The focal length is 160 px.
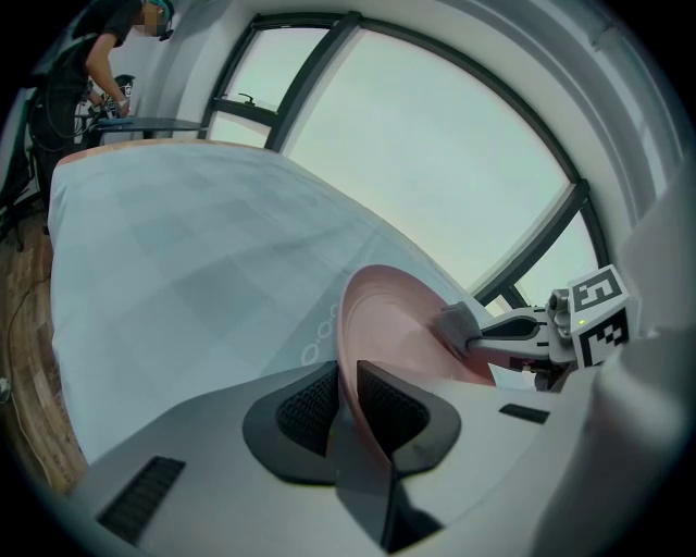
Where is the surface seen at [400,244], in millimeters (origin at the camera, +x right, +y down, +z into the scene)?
(165, -111, 493)

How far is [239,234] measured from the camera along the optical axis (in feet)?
0.495

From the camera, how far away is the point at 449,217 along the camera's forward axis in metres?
0.779

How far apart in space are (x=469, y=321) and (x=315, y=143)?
3.708 feet

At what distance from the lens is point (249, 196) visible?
21.3 cm

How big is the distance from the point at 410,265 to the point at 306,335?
34.0 cm

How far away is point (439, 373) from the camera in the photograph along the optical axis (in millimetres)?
154

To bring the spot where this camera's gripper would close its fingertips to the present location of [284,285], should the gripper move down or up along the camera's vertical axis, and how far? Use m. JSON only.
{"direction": "up", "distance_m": 0.048}

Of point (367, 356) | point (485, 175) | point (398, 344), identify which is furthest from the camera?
point (485, 175)

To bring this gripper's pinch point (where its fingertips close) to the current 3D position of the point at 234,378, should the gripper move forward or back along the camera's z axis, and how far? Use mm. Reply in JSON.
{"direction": "back", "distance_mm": 36}

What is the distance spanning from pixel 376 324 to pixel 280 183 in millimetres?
355

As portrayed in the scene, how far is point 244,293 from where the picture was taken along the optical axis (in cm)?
11.3

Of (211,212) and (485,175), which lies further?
(485,175)

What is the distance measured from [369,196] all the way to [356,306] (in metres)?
0.884

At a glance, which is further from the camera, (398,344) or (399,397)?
(398,344)

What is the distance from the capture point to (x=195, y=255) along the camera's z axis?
0.106 meters

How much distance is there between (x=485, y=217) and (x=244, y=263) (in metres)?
1.070

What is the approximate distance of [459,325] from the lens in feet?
0.601

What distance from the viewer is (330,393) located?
8.7 centimetres

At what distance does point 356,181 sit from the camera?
85.3 centimetres

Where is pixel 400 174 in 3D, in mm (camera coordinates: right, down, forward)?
(281, -560, 765)

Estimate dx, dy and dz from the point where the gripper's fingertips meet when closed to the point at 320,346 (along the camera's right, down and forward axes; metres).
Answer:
(-0.029, -0.002, 0.009)

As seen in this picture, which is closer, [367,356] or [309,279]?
[367,356]

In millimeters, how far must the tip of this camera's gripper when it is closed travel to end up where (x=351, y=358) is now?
18

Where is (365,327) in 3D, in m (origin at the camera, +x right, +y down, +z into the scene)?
(0.016, 0.043, 0.144)

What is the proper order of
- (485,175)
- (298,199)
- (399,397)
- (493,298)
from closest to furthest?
(399,397), (298,199), (485,175), (493,298)

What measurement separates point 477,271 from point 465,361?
93.6 cm
